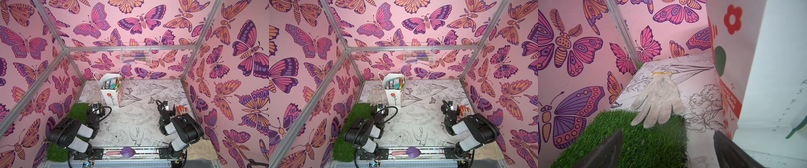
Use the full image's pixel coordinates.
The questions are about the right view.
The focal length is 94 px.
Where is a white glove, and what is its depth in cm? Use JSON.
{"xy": [659, 98], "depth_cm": 26.9}
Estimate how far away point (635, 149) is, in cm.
17.6
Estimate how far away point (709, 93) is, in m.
0.249
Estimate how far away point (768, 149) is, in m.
0.131
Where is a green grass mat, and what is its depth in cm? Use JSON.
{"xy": [632, 138], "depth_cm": 19.5}
